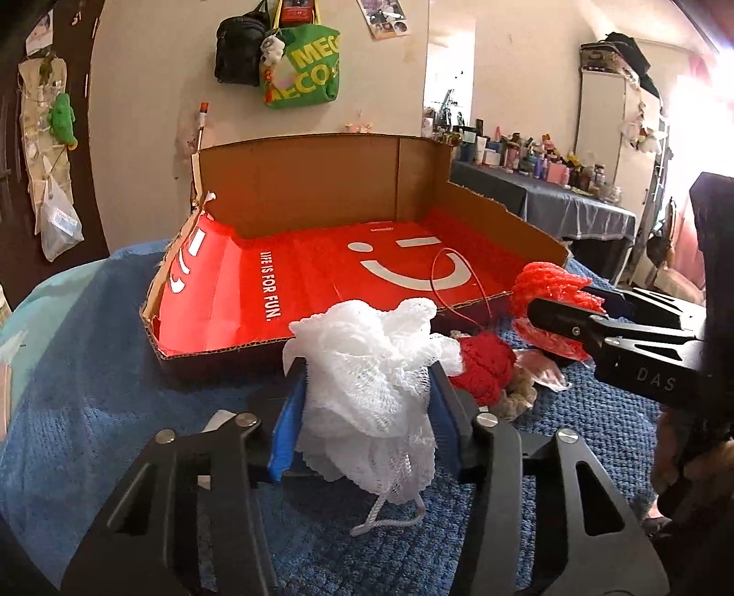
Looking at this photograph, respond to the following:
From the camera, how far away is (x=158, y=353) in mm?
137

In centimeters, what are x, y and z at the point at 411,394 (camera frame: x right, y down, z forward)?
(1.8, 3.9, 10.1)

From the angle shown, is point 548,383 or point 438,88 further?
point 438,88

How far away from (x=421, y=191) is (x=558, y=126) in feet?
6.077

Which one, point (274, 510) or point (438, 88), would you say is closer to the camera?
point (274, 510)

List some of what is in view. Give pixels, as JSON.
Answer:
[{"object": "white mesh bath pouf", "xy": [372, 367]}, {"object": "blue blanket", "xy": [92, 413]}]

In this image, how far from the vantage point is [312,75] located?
86.2 centimetres

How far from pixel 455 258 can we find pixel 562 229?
3.095 ft

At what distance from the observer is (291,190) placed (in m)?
0.359

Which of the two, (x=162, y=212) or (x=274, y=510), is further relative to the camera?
(x=162, y=212)

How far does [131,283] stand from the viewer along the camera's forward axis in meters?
0.261

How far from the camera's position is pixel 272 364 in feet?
0.560

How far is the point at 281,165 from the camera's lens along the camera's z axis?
33.5 centimetres

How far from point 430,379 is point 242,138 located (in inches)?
51.69

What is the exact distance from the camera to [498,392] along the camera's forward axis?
0.135m

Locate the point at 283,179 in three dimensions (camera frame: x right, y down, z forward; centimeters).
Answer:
(-10.7, -15.1, 34.6)

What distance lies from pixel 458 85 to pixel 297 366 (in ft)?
5.284

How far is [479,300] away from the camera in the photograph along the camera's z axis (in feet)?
0.638
